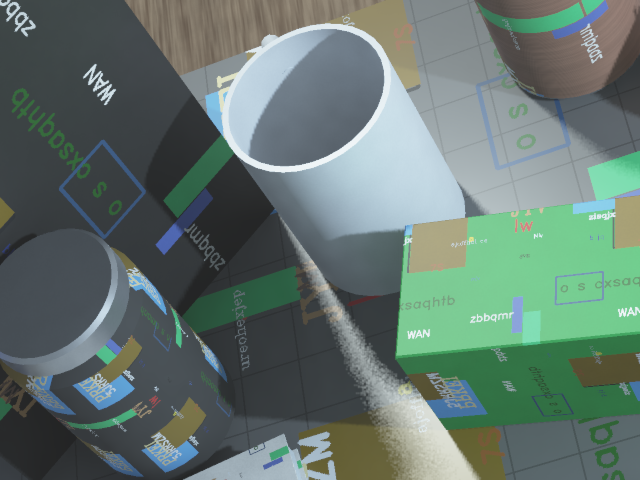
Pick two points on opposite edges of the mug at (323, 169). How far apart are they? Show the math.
Real size ≈ 7.9 cm
Endpoints: (273, 206), (413, 105)
Size in pixels = √((413 - 273)² + (206 - 105)²) = 173 px
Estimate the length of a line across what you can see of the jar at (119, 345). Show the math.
Real size ≈ 7.1 cm
Endpoints: (52, 413), (165, 300)
Size in pixels = √((165 - 52)² + (413 - 300)²) = 160 px
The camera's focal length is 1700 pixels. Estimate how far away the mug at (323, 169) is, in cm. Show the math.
Distance from the camera = focal length · real size / size in pixels = 1700 · 7.9 / 173 = 77.6 cm
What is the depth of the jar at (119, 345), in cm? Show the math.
Distance from the camera = focal length · real size / size in pixels = 1700 · 7.1 / 160 = 75.4 cm
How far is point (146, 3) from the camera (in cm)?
217.9
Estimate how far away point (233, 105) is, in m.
0.779
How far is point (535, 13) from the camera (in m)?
0.788
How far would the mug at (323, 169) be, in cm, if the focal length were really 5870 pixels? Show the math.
Distance from the camera = focal length · real size / size in pixels = 5870 · 7.9 / 173 = 268.1 cm
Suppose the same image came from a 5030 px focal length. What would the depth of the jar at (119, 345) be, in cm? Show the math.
Distance from the camera = focal length · real size / size in pixels = 5030 · 7.1 / 160 = 223.2 cm
